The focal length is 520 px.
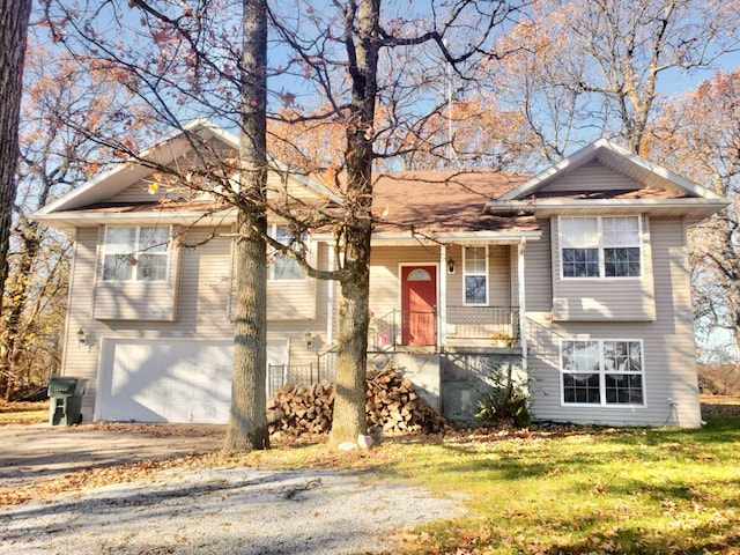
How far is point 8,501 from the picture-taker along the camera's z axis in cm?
548

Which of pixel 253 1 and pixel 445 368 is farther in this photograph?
pixel 445 368

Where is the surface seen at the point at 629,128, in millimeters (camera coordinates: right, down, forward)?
(10104, -5784, 20172)

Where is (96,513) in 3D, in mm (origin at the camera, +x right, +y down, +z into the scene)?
(-2616, 2262, 4957)

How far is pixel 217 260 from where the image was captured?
1305cm

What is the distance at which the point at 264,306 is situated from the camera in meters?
7.98

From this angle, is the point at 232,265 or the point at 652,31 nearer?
the point at 232,265

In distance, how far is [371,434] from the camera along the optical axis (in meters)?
7.99

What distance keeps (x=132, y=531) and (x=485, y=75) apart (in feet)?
29.3

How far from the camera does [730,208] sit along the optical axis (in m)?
20.4

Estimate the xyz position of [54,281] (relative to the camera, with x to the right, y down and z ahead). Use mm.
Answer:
(-11343, 146, 18656)

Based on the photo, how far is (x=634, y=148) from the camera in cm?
1944

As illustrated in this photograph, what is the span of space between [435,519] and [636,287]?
8.80 meters

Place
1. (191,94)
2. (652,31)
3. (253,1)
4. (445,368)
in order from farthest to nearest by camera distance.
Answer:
(652,31) > (445,368) > (253,1) > (191,94)

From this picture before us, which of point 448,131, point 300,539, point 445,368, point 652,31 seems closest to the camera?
point 300,539

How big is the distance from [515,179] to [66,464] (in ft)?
41.1

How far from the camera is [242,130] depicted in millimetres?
7719

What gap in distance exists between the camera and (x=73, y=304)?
13.2 meters

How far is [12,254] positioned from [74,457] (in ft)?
37.3

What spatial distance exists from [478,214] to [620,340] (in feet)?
14.0

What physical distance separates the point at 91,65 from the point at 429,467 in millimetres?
6310

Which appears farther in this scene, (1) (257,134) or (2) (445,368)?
(2) (445,368)

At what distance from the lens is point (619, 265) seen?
1148cm
